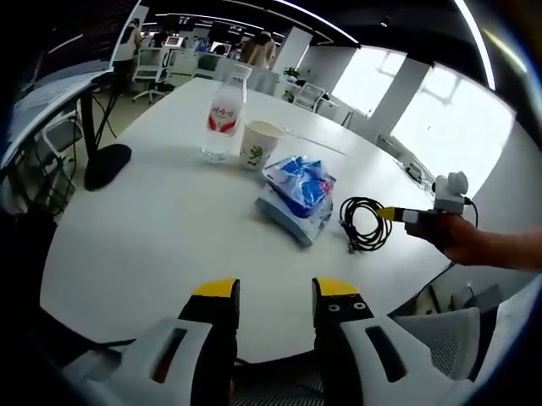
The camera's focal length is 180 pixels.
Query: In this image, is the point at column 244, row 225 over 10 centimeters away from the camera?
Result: yes
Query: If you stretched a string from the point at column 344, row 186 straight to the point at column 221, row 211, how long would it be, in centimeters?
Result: Somewhere around 33.7 centimeters.
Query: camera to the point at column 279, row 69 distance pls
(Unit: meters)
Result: About 4.357 meters from the camera.
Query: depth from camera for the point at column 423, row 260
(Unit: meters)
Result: It's 0.372 meters away.
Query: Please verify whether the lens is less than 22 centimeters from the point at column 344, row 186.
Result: no
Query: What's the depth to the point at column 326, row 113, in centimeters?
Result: Looks like 324.0 centimeters.
